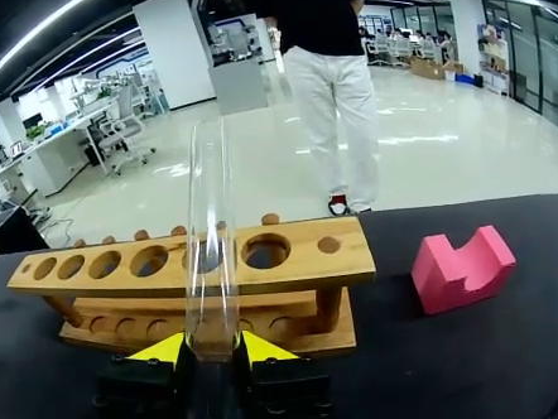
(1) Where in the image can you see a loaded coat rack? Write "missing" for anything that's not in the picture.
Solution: missing
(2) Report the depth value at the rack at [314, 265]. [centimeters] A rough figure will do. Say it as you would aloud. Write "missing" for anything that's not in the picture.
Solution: eleven centimetres
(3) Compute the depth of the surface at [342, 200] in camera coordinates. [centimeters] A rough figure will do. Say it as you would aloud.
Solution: one hundred fifty centimetres
